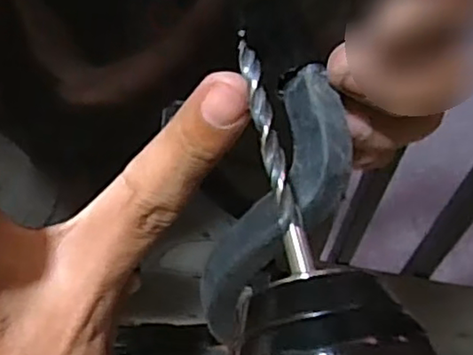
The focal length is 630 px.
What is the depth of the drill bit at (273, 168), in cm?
14.6
